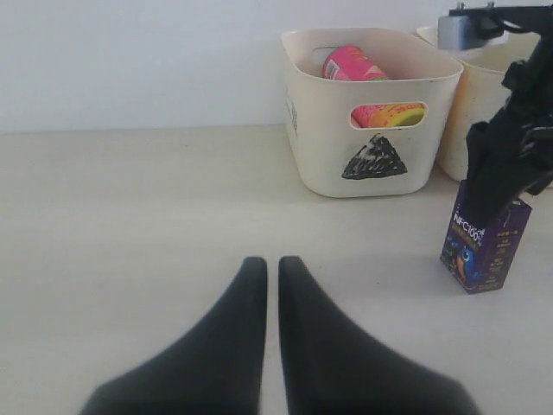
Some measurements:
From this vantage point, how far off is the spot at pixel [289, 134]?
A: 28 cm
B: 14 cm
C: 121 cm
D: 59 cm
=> D
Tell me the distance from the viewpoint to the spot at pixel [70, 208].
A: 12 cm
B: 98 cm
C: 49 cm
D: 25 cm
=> C
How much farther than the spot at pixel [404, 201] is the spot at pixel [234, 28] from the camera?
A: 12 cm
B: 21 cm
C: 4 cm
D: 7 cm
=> A
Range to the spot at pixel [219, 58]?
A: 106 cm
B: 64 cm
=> B
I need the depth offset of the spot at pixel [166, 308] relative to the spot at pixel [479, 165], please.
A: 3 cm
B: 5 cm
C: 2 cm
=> B
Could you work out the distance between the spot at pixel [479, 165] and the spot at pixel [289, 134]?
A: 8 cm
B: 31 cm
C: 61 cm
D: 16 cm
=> B
